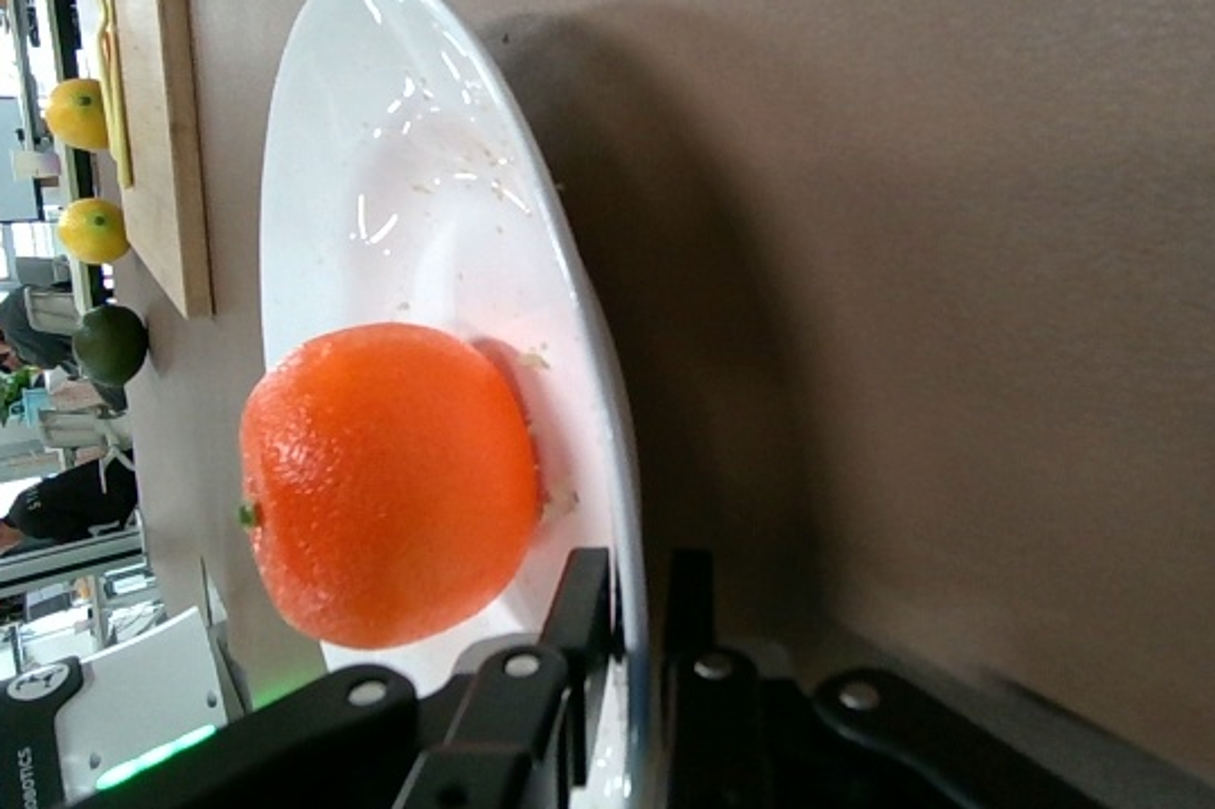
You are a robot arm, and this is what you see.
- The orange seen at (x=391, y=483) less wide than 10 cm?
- Yep.
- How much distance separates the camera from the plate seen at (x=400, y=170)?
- 23 cm.
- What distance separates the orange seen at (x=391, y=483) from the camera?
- 17 cm.
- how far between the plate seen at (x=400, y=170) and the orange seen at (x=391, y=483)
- 9 cm.
